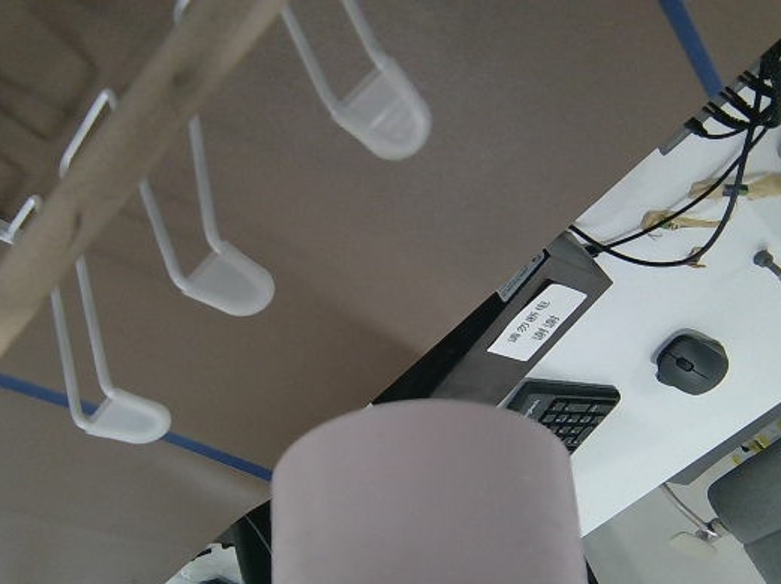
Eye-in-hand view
Let me know the depth of the white sticker. (in cm)
=> 57.3 cm.
At which pixel can you see the brown worktop, and how far away, in cm?
=> (463, 226), 42.7 cm
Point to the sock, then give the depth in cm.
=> I don't see any sock in this image.
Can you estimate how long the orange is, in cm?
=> This image doesn't seem to have an orange in it.
